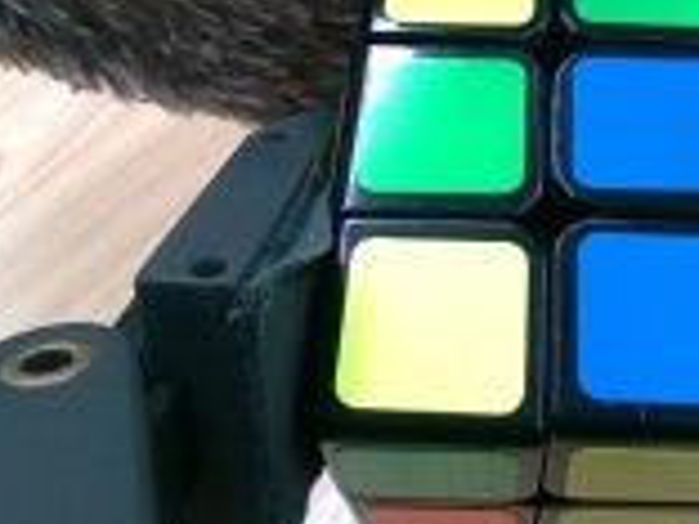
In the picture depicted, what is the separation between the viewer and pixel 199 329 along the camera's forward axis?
0.233ft

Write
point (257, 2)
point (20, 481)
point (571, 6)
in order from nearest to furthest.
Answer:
point (20, 481) < point (571, 6) < point (257, 2)

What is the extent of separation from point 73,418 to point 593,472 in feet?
0.125

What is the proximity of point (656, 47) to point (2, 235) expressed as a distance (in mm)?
235

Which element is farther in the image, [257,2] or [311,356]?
[257,2]

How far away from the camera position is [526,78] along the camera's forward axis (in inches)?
3.31

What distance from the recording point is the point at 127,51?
12.4 centimetres

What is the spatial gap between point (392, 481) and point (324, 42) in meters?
0.059

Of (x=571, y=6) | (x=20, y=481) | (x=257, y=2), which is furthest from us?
(x=257, y=2)

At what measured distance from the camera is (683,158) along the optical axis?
0.078 metres

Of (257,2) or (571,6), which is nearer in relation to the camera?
(571,6)

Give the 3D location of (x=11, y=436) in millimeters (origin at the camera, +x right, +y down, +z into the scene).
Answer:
(-21, 11, 67)

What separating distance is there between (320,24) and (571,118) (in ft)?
0.151

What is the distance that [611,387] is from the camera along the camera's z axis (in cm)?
7.1

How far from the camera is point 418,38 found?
8.8 cm

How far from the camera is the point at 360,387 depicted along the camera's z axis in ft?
0.245

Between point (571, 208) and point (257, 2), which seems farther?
point (257, 2)

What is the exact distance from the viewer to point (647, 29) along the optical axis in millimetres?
84

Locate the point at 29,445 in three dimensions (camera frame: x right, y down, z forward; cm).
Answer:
(-1.9, 1.1, 6.6)

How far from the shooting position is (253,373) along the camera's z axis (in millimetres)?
71

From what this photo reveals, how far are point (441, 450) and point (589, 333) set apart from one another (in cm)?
1.4

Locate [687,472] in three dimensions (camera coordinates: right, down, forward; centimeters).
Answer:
(2.7, 1.7, 7.5)
